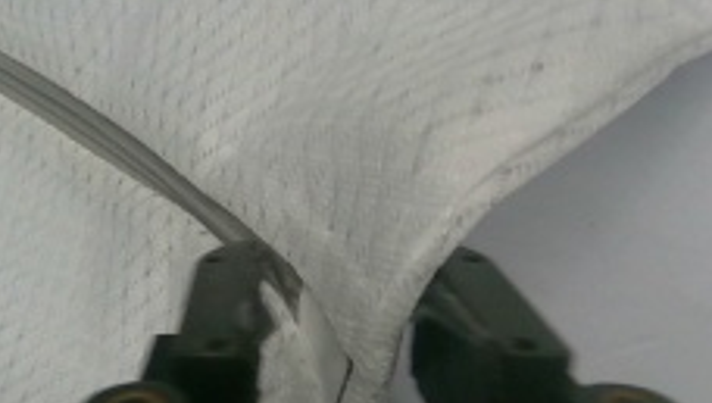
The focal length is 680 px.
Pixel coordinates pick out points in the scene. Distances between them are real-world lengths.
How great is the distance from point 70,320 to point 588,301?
0.12 metres

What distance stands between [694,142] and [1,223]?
17.4 cm

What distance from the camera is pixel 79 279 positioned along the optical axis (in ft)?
0.55

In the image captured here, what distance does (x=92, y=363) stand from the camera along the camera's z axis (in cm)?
15.6

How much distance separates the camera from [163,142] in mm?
172

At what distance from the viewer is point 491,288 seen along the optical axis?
3.55 inches

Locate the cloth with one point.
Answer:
(323, 26)

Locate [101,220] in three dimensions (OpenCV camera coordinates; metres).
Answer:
(-0.067, 0.005, 0.172)

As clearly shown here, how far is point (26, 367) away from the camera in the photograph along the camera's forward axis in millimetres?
161

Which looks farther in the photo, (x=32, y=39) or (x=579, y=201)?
(x=32, y=39)

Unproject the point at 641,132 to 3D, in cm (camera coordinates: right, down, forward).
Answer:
(6.1, -1.4, 15.5)

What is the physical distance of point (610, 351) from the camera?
0.14 metres

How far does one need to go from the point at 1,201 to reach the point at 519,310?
0.521 feet

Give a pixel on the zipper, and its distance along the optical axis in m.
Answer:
(10,79), 0.201 m

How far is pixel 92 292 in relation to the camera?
0.538ft

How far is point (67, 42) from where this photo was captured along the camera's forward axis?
0.639 feet

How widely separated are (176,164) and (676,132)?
0.372 feet

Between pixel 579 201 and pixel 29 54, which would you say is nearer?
pixel 579 201
